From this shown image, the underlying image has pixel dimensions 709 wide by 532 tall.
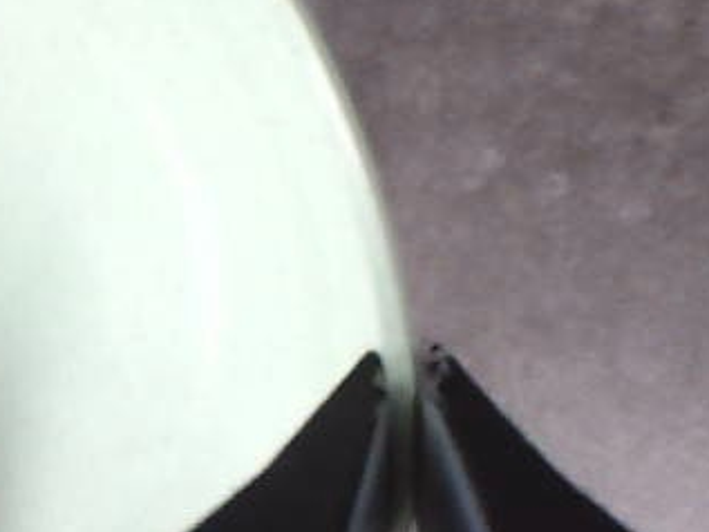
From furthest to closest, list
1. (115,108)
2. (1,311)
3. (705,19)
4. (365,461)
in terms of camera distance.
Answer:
(705,19)
(1,311)
(115,108)
(365,461)

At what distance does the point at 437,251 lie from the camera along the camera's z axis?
1.105 ft

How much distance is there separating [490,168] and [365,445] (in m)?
0.233

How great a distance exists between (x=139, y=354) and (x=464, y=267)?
17.7 cm

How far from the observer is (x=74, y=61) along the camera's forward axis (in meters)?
0.160

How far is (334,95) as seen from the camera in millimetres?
122

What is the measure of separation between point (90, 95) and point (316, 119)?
51 mm

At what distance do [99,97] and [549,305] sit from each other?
195 millimetres

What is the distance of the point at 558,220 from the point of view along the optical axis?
1.046 ft

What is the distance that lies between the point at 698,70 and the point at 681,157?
27mm

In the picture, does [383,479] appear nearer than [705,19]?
Yes

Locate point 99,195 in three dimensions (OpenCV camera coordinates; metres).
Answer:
(-0.041, -0.012, 0.167)

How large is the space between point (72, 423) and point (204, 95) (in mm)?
65

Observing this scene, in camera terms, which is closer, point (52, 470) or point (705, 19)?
point (52, 470)

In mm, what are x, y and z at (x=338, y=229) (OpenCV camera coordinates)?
(-2, -5, 145)

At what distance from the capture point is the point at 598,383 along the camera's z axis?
12.47 inches

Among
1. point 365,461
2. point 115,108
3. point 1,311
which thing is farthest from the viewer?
point 1,311

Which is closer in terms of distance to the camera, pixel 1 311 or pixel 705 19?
pixel 1 311

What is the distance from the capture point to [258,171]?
0.497 ft

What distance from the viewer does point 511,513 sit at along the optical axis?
0.091 meters

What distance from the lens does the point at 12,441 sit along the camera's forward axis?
0.611 ft

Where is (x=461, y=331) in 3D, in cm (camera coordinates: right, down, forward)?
(3.6, 2.2, 33.5)

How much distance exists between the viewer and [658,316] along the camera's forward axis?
12.10 inches
